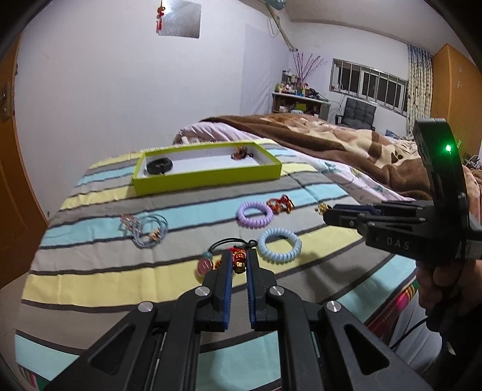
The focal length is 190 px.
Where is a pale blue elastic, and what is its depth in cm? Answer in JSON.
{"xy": [273, 232], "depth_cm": 23.3}
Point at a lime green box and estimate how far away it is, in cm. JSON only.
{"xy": [198, 164], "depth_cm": 39.9}
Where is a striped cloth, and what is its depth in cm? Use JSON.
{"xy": [89, 275], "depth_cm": 15.5}
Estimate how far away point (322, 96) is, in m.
1.891
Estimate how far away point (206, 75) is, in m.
1.334
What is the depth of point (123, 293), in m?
0.148
